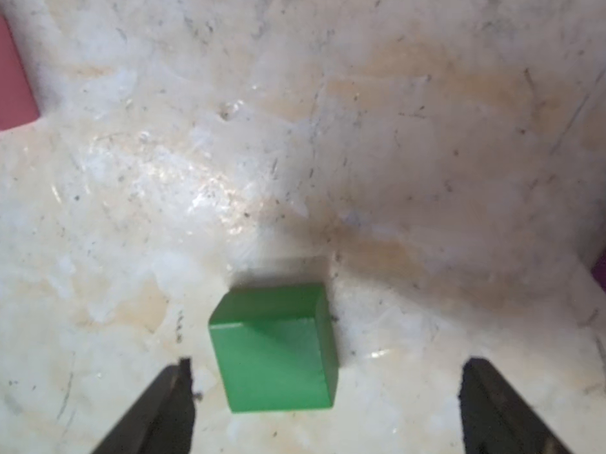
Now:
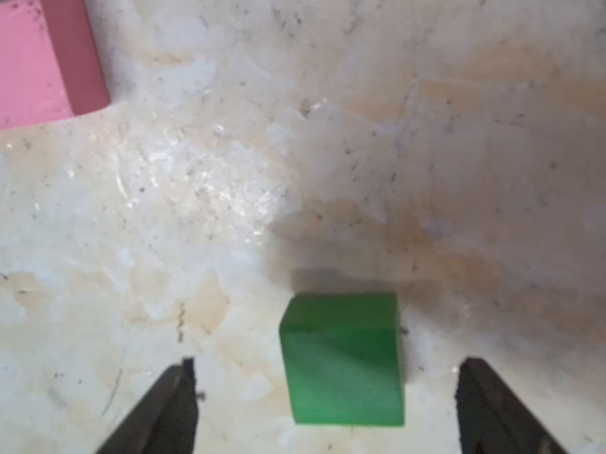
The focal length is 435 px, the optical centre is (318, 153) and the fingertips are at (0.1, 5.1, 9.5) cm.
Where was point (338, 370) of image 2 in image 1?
[276, 359]
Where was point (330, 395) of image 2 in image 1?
[268, 383]
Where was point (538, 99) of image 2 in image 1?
[437, 91]
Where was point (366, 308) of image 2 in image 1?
[297, 299]
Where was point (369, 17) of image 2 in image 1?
[275, 22]
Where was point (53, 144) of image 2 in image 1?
out of view
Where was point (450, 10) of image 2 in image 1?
[348, 12]
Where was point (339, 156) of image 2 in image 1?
[259, 155]
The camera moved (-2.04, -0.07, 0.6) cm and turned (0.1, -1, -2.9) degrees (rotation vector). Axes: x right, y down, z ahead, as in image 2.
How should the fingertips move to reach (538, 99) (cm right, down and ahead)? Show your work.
In image 1: (437, 91)
Lens distortion: small
With the camera's turn undone = (437, 91) rotated by (-0.1, 1, 2.9) degrees = (448, 98)
Shift in x = 448 - 538 = -90 px
Pixels from centre = 448 - 318 = 130 px
Depth = (focal length * move right - pixels from centre * move ahead) / shift = (435 * (-2.04) - 130 * 0.6) / (-90) = (-887.4 - 78) / (-90) = -965.4 / (-90) = 10.7 cm
Right of the camera = (x - centre x) * depth / focal length = (538 - 318) * 10.7 / 435 = 5.4 cm
Down from the camera = (y - centre y) * depth / focal length = (99 - 153) * 10.7 / 435 = -1.3 cm
Offset = (right, down, depth) - fingertips = (5.4, -1.3, 10.7) - (0.1, 5.1, 9.5) = (5.3, -6.4, 1.2) cm
Between the fingers? no
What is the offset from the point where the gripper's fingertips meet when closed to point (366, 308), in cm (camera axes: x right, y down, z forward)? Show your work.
In image 1: (297, 299)
Lens distortion: small
With the camera's turn undone = (297, 299) rotated by (-0.1, 1, 2.9) degrees = (297, 299)
Shift in x = 297 - 366 = -69 px
Pixels from centre = 297 - 318 = -21 px
Depth = (focal length * move right - pixels from centre * move ahead) / shift = (435 * (-2.04) - (-21) * 0.6) / (-69) = (-887.4 - (-12.6)) / (-69) = -874.8 / (-69) = 12.7 cm
Right of the camera ~ 1.4 cm
Down from the camera ~ 4.2 cm
Offset = (right, down, depth) - fingertips = (1.4, 4.2, 12.7) - (0.1, 5.1, 9.5) = (1.3, -0.9, 3.2) cm
Between the fingers? no
